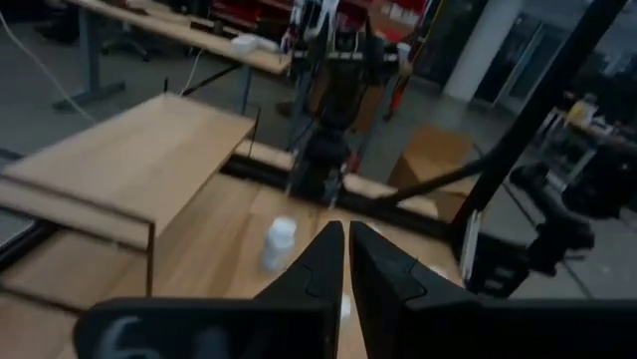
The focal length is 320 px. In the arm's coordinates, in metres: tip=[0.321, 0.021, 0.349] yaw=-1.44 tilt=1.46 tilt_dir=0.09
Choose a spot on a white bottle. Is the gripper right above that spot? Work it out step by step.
White bottle: pixel (279, 242)
Spot straight below the gripper: below the picture
Offset right in the picture ≈ 0.003 m
Offset up in the picture ≈ 0.334 m
Picture right, in the arm's axes = (cos(yaw), sin(yaw)) = (cos(-1.44), sin(-1.44)) = (0.130, -0.991)
Picture up, in the arm's axes = (-sin(yaw), cos(yaw)) = (0.991, 0.130)
Move = offset right × picture right + offset up × picture up = 0.003 × (0.130, -0.991) + 0.334 × (0.991, 0.130) = (0.331, 0.040) m
New position = tip + move = (0.321, 0.021) + (0.331, 0.040) = (0.652, 0.061) m
Distance to move = √(0.331² + 0.040²) = 0.333 m
Lined up (within 0.02 m)? 0.333 ≥ 0.02, so no
